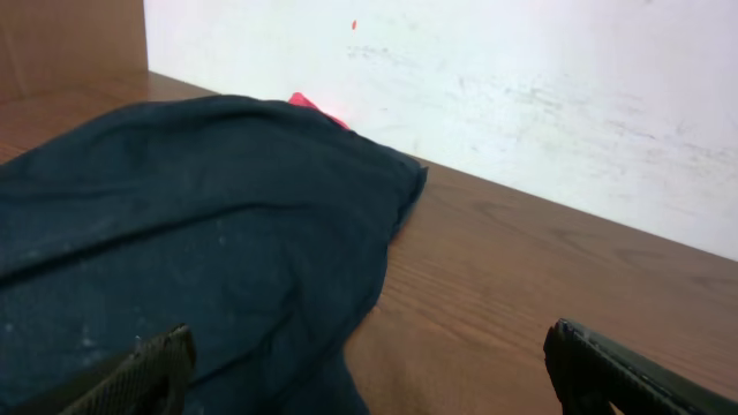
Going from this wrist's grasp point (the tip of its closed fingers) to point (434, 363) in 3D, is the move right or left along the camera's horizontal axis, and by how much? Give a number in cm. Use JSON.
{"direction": "right", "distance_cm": 4.9}

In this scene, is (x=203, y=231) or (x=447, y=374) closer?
(x=203, y=231)

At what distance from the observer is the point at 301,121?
43.3cm

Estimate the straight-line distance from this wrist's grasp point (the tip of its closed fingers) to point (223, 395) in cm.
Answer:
14.8

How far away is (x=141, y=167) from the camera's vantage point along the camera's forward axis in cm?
29.1

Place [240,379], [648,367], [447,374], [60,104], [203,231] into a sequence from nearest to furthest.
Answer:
[648,367], [240,379], [203,231], [447,374], [60,104]

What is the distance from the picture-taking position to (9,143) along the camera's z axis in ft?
1.29

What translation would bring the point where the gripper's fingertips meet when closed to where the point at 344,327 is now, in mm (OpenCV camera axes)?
(-19, 52, 174)

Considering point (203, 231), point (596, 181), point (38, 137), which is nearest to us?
point (203, 231)

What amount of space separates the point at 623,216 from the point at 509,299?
34.5cm

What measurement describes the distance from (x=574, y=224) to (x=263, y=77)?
541 mm

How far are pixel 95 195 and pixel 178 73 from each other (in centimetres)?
47.5

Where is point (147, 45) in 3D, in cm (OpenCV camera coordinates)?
(-38.9, -28.1, 64.1)

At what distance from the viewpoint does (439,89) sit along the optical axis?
1.845 feet

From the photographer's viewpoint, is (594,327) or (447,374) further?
(594,327)

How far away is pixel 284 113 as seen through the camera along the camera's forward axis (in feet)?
1.33

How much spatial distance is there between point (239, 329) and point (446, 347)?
170 mm

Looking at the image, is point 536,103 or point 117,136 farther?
point 536,103

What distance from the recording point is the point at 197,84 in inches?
25.69

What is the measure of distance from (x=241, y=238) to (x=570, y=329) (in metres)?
0.22

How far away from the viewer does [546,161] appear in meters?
0.58

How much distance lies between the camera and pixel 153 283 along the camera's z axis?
226mm

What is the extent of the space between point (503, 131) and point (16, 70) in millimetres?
656

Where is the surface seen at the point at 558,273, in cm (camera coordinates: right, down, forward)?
(21.9, 7.7, 43.7)

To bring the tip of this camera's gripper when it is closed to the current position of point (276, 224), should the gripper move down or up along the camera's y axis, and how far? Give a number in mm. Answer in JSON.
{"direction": "up", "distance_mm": 22}

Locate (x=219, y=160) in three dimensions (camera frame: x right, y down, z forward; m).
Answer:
(-0.124, -0.038, 0.304)

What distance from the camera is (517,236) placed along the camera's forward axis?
0.48 meters
